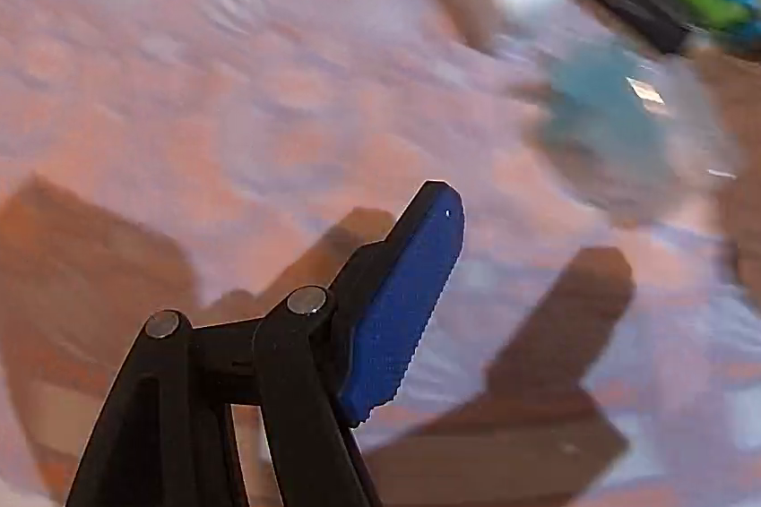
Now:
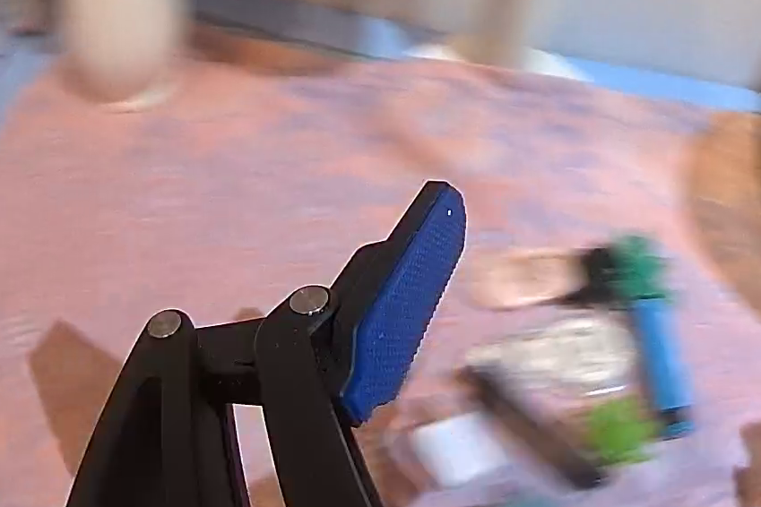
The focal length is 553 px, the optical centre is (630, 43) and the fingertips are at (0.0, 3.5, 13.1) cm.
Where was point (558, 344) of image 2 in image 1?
out of view
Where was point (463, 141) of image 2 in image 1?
out of view
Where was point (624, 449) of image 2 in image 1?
[703, 14]
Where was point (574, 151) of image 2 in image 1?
out of view
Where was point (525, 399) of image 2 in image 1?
out of view
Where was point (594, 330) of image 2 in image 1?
out of view
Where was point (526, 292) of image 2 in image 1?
out of view
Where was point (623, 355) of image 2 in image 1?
out of view
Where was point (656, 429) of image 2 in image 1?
[735, 14]
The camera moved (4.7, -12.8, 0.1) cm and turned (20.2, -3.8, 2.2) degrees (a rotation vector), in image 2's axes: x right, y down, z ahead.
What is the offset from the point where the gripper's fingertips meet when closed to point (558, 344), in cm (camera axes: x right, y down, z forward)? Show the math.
Match in image 1: out of view, so can't triangulate
Depth ≈ 24.1 cm
Right of the camera ≈ -3.5 cm
Down from the camera ≈ 14.8 cm
From the fingertips = (right, down, depth) - fingertips = (-3.5, 14.8, 24.1) - (0.0, 3.5, 13.1) = (-3.5, 11.3, 11.0) cm
Between the fingers? no
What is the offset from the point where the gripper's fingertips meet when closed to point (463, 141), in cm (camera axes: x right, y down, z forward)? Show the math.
Match in image 1: out of view, so can't triangulate
Depth ≈ 33.5 cm
Right of the camera ≈ -10.6 cm
Down from the camera ≈ 6.2 cm
From the fingertips = (right, down, depth) - fingertips = (-10.6, 6.2, 33.5) - (0.0, 3.5, 13.1) = (-10.6, 2.7, 20.4) cm
Between the fingers? no
